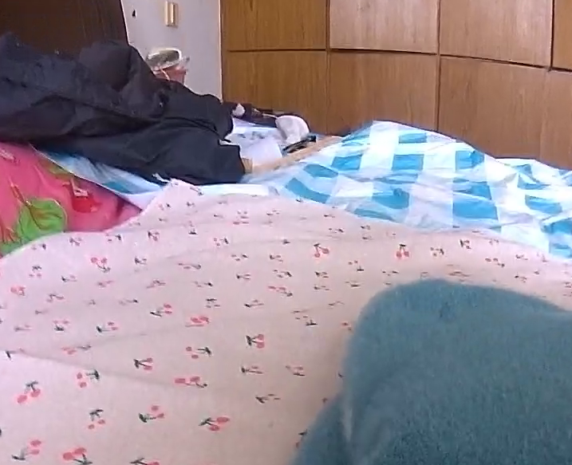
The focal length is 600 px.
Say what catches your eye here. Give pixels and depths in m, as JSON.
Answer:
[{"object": "teal fleece garment", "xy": [567, 452], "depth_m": 0.162}]

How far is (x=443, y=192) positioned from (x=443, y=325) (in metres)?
0.55

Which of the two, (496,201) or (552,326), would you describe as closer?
(552,326)

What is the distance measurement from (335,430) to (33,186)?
0.45m

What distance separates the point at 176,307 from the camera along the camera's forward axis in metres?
0.40

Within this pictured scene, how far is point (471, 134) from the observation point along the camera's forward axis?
84.40 inches

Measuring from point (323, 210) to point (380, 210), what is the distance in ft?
0.26

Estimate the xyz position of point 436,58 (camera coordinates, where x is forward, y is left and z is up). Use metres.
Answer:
(2.107, -0.546, 0.665)

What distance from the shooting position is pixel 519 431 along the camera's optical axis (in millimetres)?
173

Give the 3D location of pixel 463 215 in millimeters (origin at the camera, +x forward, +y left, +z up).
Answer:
(672, -204, 24)

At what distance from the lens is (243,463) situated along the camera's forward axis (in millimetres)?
239

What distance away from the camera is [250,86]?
2337 mm

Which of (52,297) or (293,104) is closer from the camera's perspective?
(52,297)

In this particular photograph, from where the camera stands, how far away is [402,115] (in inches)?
86.43

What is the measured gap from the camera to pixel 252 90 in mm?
2339

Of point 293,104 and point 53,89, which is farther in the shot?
point 293,104

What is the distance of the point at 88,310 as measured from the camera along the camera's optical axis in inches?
15.11

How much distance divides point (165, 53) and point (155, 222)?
0.98 metres
